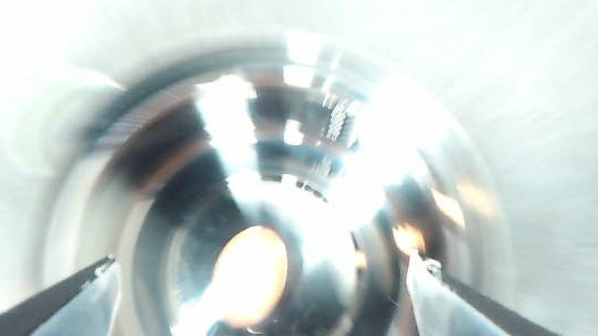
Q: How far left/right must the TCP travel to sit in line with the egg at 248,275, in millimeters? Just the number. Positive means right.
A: -17
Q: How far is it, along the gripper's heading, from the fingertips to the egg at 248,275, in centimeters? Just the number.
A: 18
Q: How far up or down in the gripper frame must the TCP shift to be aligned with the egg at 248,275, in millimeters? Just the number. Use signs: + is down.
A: 115
